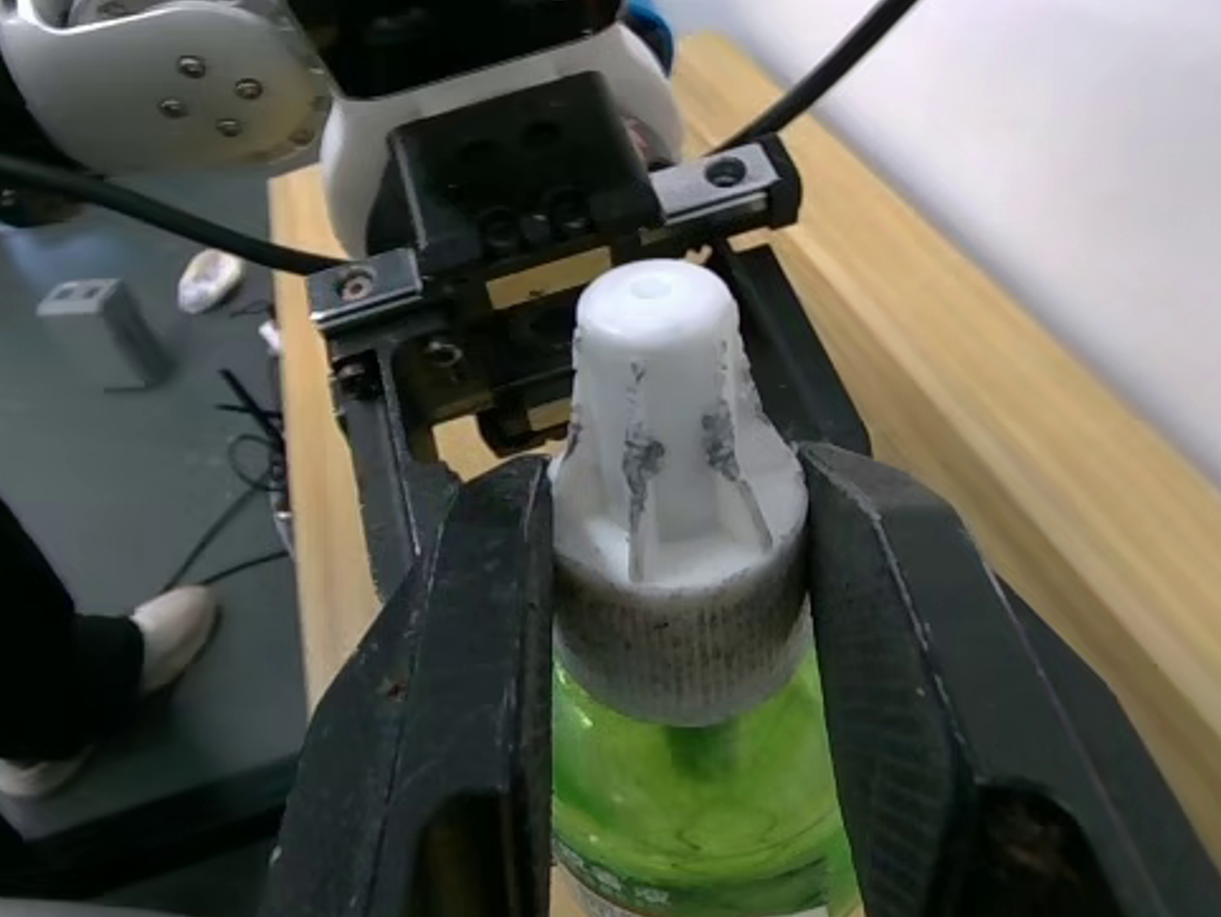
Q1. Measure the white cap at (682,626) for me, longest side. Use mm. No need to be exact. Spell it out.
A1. forty-six millimetres

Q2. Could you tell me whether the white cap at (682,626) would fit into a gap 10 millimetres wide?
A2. no

